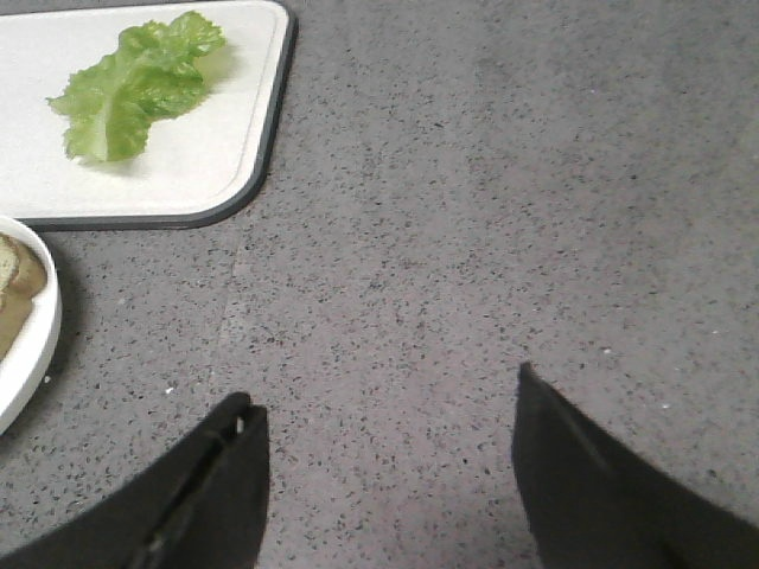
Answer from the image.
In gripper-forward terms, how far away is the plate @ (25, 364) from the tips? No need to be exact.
0.17 meters
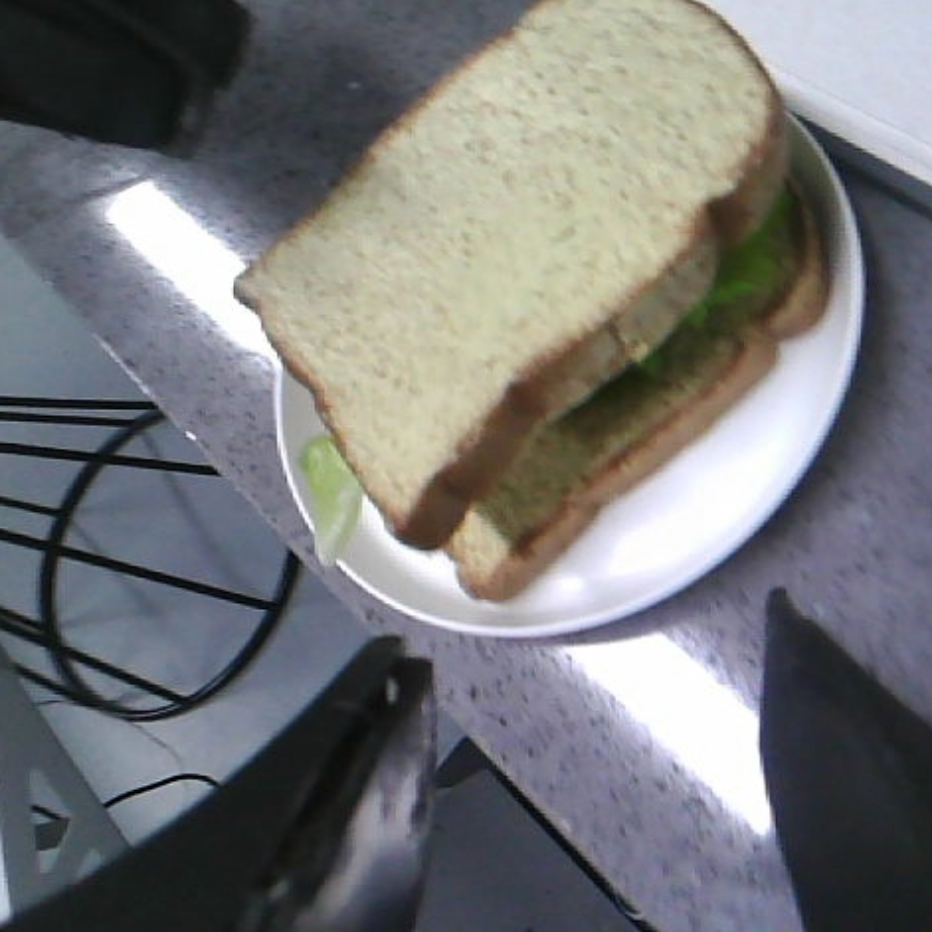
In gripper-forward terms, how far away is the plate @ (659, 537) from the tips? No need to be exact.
0.14 meters
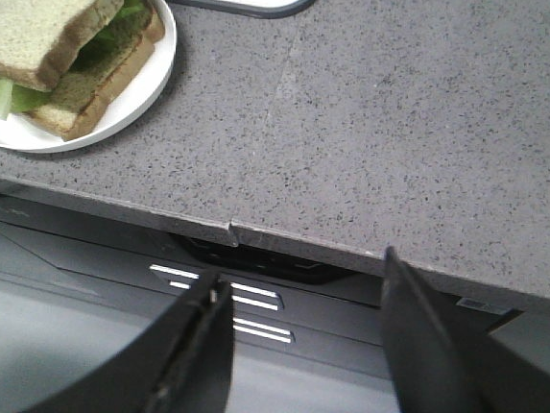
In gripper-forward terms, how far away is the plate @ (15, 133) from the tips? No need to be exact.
0.25 meters
